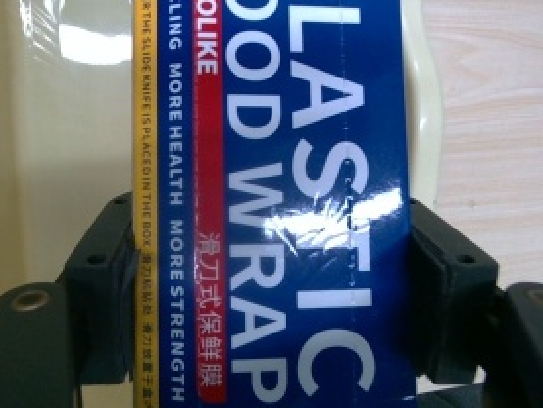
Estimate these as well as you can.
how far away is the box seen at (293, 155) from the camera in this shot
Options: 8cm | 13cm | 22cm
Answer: 8cm
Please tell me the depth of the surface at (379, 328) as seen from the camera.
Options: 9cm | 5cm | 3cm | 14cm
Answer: 9cm
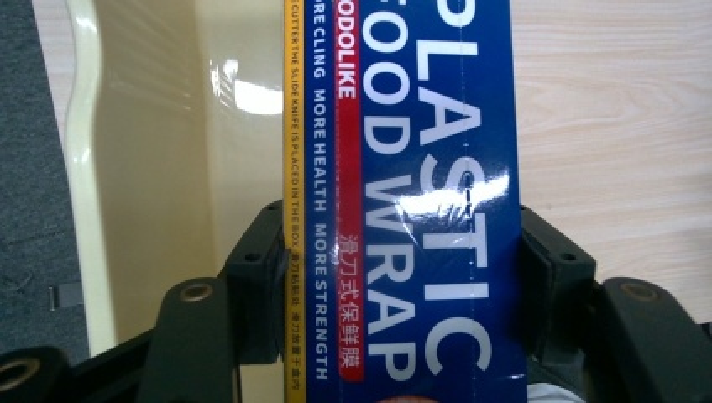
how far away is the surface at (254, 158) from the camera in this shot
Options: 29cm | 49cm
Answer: 29cm
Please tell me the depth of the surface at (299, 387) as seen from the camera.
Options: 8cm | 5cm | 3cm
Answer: 8cm
